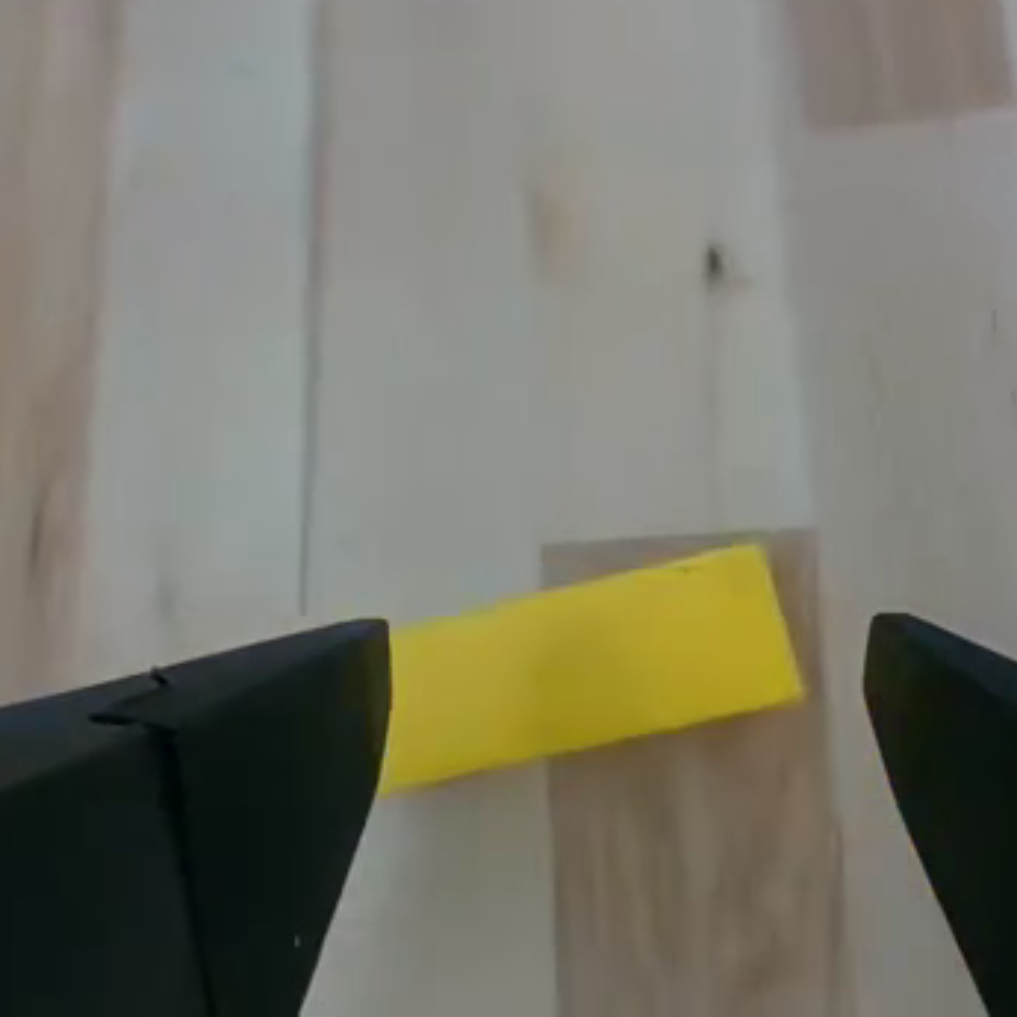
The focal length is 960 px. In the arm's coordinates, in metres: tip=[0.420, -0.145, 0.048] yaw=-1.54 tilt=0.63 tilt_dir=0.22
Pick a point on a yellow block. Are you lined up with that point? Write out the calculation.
Yellow block: pixel (591, 664)
Spot straight below the gripper: (642, 688)
Error right in the image ~ -0.009 m
Error up in the image ~ 0.004 m
Image right, in the arm's axes = (cos(yaw), sin(yaw)) = (cos(-1.54), sin(-1.54)) = (0.031, -1.000)
Image up, in the arm's axes = (-sin(yaw), cos(yaw)) = (1.000, 0.031)
Move = error right * image right + error up * image up = -0.009 * (0.031, -1.000) + 0.004 * (1.000, 0.031) = (0.004, 0.009) m
New position = tip + move = (0.420, -0.145) + (0.004, 0.009) = (0.424, -0.136) m
Length of the move = sqrt(0.004**2 + 0.009**2) = 0.010 m
Lined up (within 0.02 m)? 0.010 < 0.02, so yes
